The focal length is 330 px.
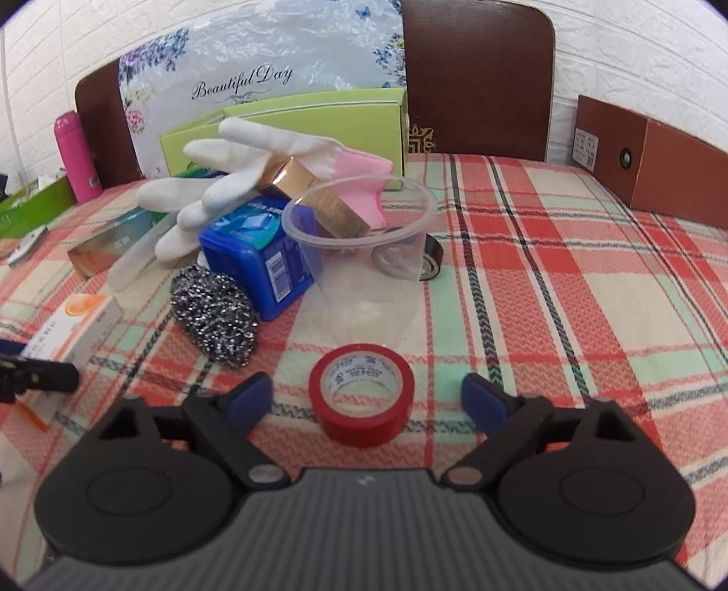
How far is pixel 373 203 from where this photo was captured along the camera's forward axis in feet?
0.567

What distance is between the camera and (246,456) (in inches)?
2.44

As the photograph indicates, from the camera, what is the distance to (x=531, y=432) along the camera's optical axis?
0.227 ft

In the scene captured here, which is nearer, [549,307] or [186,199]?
[549,307]

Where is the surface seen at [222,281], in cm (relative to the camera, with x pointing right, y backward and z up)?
(-7.7, -17.2, 0.7)

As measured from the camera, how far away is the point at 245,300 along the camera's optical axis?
175 mm

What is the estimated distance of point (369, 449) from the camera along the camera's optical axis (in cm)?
13.5

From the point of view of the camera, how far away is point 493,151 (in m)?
0.430

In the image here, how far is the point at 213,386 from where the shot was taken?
0.162 m

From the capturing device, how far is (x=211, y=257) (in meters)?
0.188

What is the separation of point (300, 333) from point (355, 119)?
20.7cm

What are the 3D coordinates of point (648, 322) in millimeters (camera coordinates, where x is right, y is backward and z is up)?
(200, -175, -20)

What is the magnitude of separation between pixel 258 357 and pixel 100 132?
2.109 feet

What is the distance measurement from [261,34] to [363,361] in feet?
1.527

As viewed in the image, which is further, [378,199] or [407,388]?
[378,199]

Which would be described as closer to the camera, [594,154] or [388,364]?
[388,364]

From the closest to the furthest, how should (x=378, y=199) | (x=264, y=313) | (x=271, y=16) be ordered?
(x=378, y=199) < (x=264, y=313) < (x=271, y=16)

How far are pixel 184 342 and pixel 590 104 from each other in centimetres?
53.0

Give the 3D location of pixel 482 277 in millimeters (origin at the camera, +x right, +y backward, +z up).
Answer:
(81, -223, 12)

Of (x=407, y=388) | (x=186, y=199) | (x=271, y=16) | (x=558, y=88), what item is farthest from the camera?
(x=558, y=88)

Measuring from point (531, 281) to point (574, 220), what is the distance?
4.82 inches

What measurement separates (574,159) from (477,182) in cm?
21.9

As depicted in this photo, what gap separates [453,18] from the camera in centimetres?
32.1
